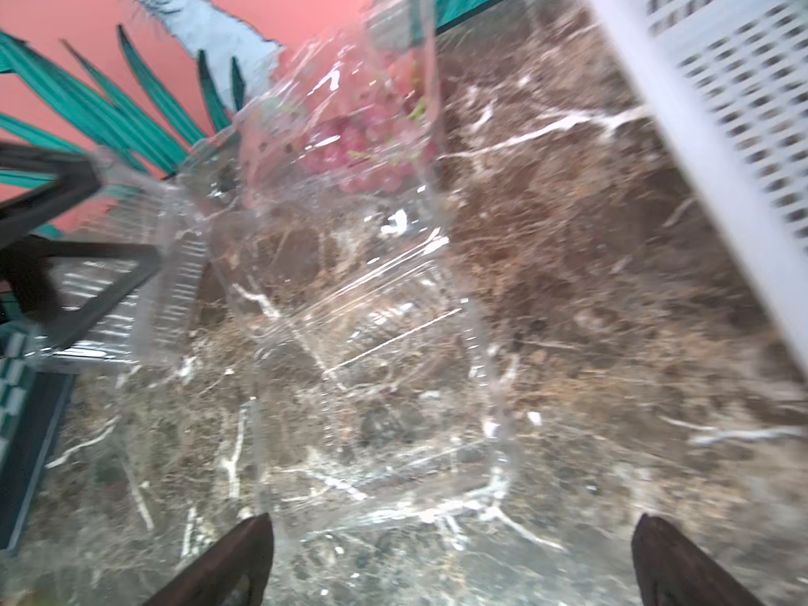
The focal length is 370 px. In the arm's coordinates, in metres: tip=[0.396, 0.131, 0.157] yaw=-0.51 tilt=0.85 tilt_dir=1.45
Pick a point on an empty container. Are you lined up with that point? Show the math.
Empty container: pixel (360, 341)
Going straight down, the gripper lands at: (544, 486)
Error right in the picture ≈ -0.139 m
Error up in the picture ≈ 0.097 m
Picture right, in the arm's axes = (cos(yaw), sin(yaw)) = (cos(-0.51), sin(-0.51)) = (0.873, -0.488)
Picture up, in the arm's axes = (-sin(yaw), cos(yaw)) = (0.488, 0.873)
Move = error right * picture right + error up * picture up = -0.139 * (0.873, -0.488) + 0.097 * (0.488, 0.873) = (-0.074, 0.153) m
New position = tip + move = (0.396, 0.131) + (-0.074, 0.153) = (0.322, 0.284) m
Length of the move = sqrt((-0.074)^2 + 0.153^2) = 0.170 m
Lined up (within 0.02 m)? 0.170 >= 0.02, so no
